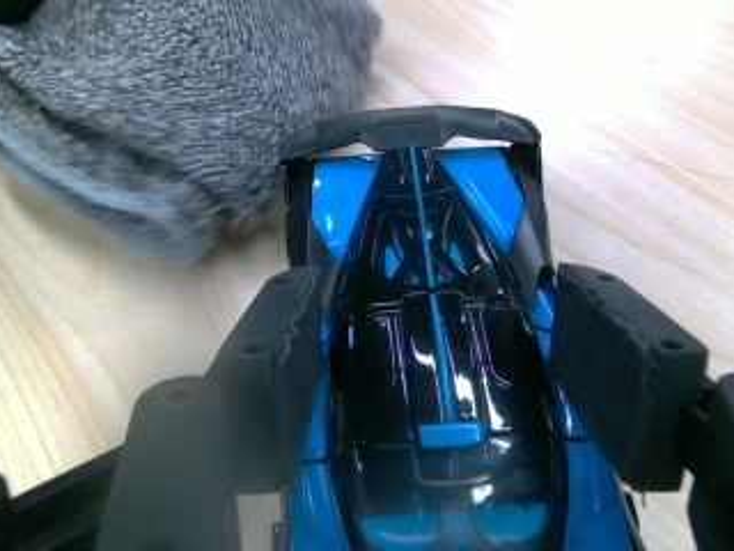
Checking the point at 106,251 against the point at 313,416, the one with less depth is the point at 313,416.
Checking the point at 654,70 against the point at 519,402, the one with less depth is the point at 519,402.
Checking the point at 618,492 against the point at 606,223, the one with less depth is the point at 618,492.
Along the camera's viewing axis, the point at 381,278 is 0.097 meters out.
The Euclidean distance from the point at 519,402 to the point at 381,278 measures 0.034 meters.
Measured point to point, the point at 313,416 and the point at 618,492 are 0.052 meters apart.
As the crow flies, the point at 654,70 to the point at 606,223 is 0.085 meters.
